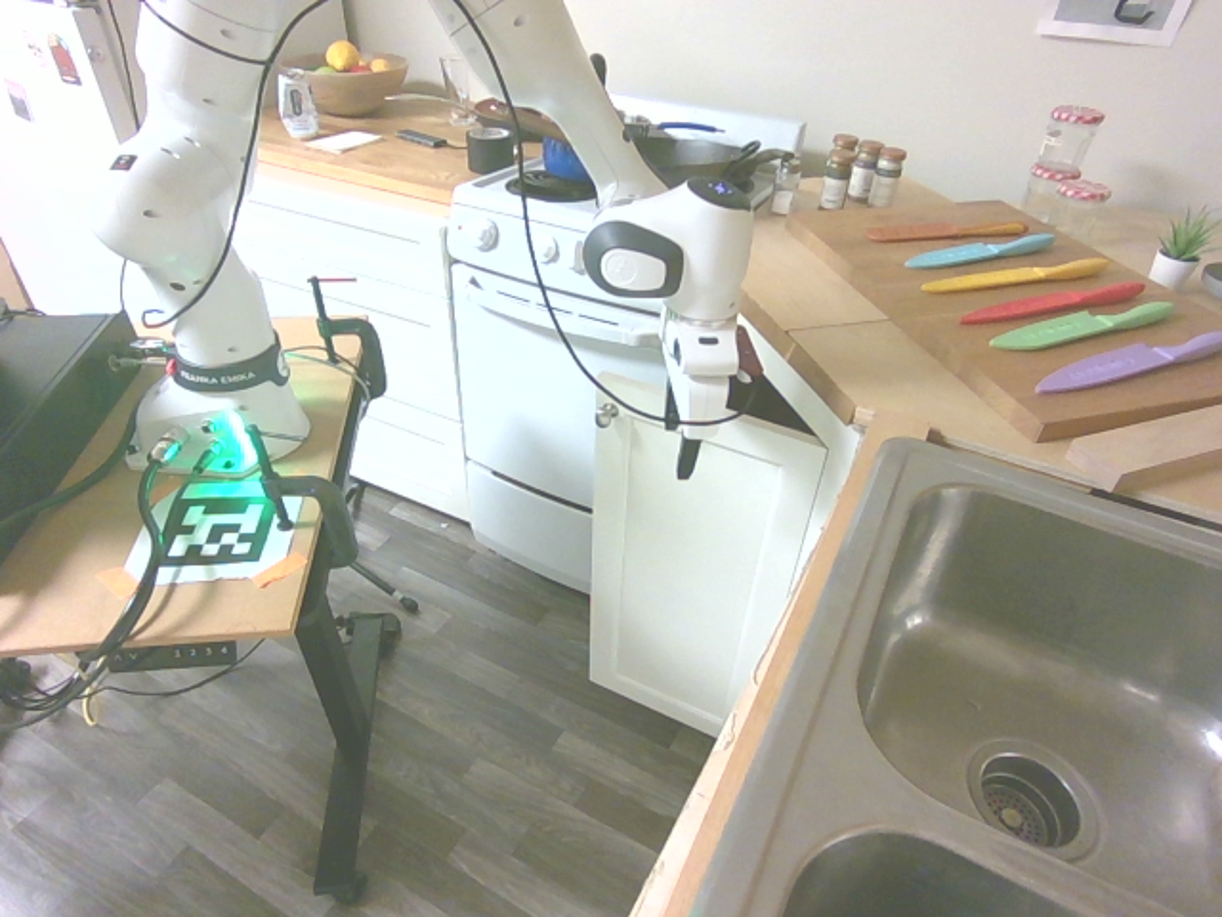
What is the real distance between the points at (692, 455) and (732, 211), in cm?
30.0
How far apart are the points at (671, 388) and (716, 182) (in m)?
0.28
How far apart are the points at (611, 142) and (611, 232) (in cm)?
12.8
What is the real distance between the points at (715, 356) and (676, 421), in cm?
21.1
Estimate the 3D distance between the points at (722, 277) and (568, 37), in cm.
26.9
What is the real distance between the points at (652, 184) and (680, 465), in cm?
33.2
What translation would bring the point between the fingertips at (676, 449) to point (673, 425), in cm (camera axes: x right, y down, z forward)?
-0.3, -3.4, 2.4
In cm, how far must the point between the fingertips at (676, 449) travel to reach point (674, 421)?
4.4
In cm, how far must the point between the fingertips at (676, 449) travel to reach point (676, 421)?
4.4
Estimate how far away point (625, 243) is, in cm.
76.3
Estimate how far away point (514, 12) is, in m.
0.65
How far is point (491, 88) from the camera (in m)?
0.70
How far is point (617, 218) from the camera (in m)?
0.77
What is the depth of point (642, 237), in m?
0.76
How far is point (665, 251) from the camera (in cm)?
76.4
